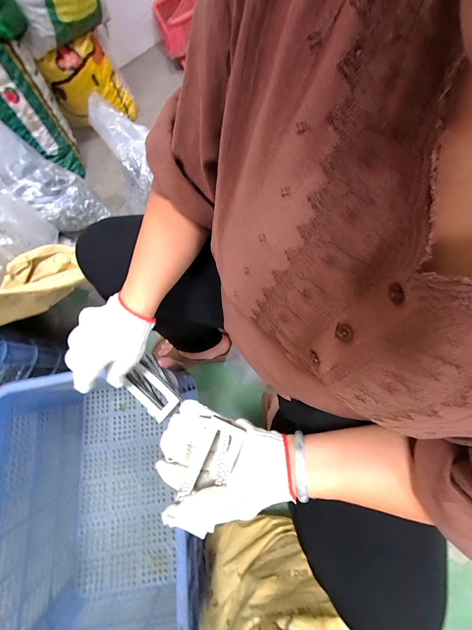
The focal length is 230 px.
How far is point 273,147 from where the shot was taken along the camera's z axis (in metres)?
0.15

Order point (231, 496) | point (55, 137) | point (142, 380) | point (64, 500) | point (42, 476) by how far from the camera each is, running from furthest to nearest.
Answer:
point (55, 137) > point (64, 500) > point (42, 476) > point (142, 380) > point (231, 496)

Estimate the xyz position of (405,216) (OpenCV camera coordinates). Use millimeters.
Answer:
(92, -53, 126)

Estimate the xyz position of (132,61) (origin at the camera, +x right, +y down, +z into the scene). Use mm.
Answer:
(-467, -1148, 1059)

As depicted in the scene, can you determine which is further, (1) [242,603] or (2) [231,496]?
(1) [242,603]

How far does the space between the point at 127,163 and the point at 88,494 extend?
0.90 m

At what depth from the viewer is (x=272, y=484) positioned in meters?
0.25

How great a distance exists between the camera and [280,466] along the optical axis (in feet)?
0.83

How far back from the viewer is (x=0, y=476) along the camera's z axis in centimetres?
42.6

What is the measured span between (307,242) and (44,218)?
872mm

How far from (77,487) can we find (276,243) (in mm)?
820

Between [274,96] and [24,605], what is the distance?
0.86m

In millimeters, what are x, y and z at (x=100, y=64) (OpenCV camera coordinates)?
(-472, -871, 813)

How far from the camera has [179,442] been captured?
0.28 meters

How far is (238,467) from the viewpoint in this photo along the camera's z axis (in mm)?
258

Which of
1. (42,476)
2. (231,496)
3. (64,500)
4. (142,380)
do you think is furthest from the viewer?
(64,500)

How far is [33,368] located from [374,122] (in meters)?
0.74

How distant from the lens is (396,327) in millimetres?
142

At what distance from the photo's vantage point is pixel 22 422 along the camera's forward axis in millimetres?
483

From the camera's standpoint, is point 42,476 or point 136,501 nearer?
point 42,476

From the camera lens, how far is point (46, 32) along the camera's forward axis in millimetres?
641

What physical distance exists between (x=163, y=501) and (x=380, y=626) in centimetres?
53.3
